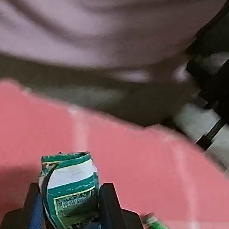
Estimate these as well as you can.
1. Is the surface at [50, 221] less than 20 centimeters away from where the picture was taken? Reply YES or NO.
YES
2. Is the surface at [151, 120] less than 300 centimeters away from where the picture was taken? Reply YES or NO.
YES
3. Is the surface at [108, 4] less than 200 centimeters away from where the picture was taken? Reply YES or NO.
YES
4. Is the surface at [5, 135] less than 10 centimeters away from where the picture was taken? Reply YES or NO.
NO
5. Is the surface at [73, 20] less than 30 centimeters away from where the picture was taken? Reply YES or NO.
NO
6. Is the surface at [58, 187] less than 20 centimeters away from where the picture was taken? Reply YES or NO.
YES
